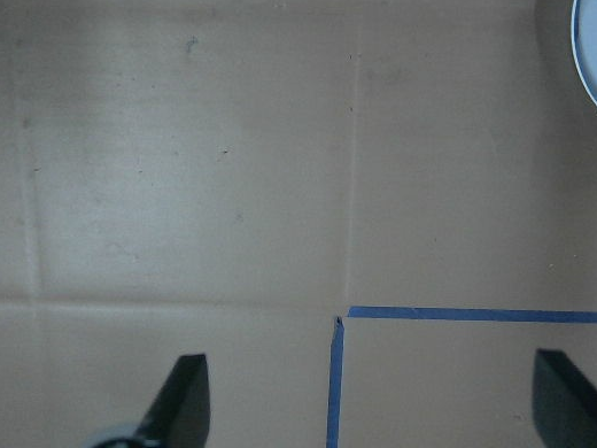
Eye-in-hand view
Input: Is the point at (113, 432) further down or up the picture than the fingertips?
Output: down
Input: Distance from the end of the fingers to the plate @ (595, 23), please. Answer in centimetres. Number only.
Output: 32.5
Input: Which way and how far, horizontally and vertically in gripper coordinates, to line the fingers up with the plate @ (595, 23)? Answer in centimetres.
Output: right 17.7; up 14.4
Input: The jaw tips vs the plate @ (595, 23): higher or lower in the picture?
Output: lower
